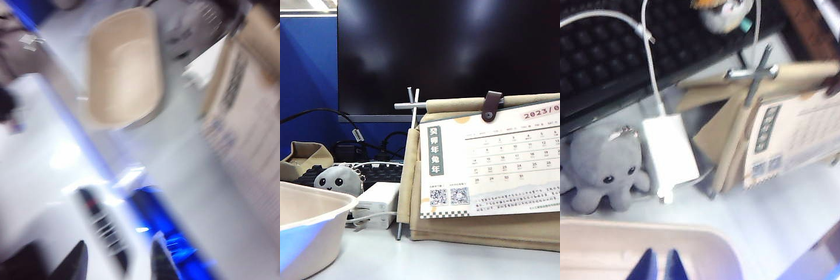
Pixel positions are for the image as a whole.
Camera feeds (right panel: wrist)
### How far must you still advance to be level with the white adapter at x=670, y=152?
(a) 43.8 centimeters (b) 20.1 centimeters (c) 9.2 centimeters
b

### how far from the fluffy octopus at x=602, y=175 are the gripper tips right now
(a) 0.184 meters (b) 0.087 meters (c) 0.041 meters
a

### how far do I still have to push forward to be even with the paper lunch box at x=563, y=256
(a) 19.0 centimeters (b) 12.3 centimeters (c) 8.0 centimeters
b

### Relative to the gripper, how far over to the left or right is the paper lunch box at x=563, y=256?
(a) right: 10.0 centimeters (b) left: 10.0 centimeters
b

